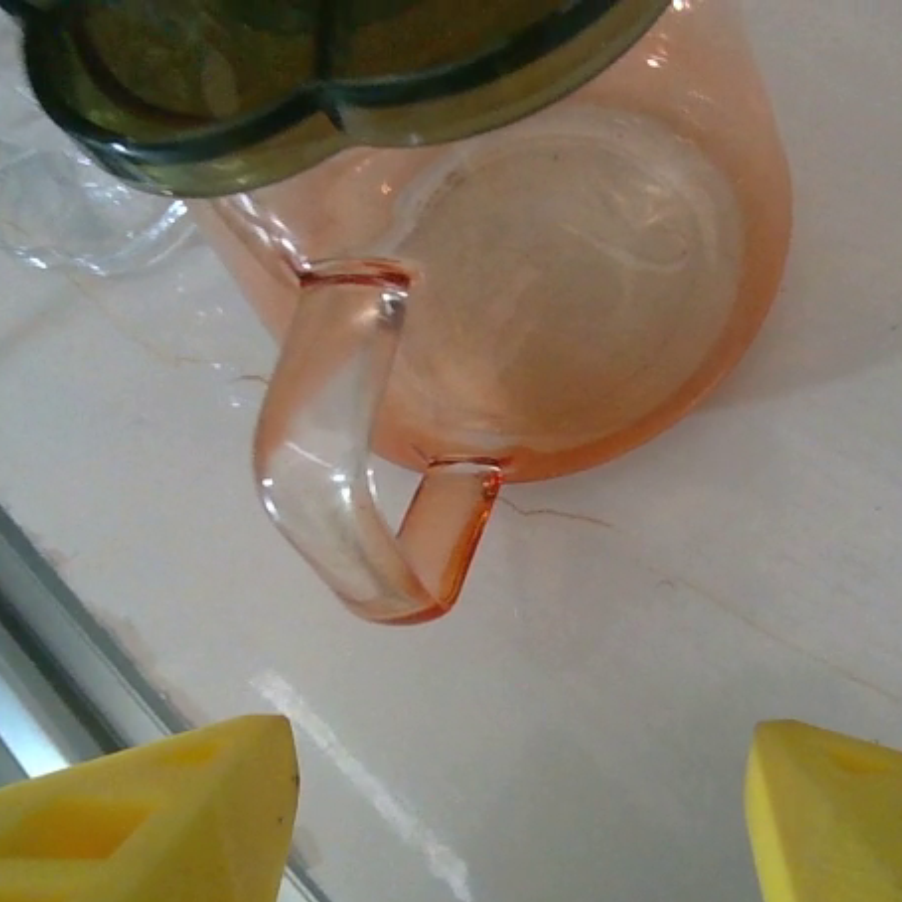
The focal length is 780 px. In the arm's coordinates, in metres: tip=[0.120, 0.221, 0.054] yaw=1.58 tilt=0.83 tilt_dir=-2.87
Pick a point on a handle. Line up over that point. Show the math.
Handle: pixel (398, 577)
Spot straight below the gripper: (593, 750)
Error right in the picture ≈ -0.014 m
Error up in the picture ≈ 0.021 m
Picture right, in the arm's axes = (cos(yaw), sin(yaw)) = (cos(1.58), sin(1.58)) = (-0.009, 1.000)
Picture up, in the arm's axes = (-sin(yaw), cos(yaw)) = (-1.000, -0.009)
Move = error right × picture right + error up × picture up = -0.014 × (-0.009, 1.000) + 0.021 × (-1.000, -0.009) = (-0.021, -0.014) m
Goal = tip + move = (0.120, 0.221) + (-0.021, -0.014) = (0.099, 0.207) m
Distance to move = √((-0.021)² + (-0.014)²) = 0.025 m
Lined up already (within 0.02 m)? 0.025 ≥ 0.02, so no
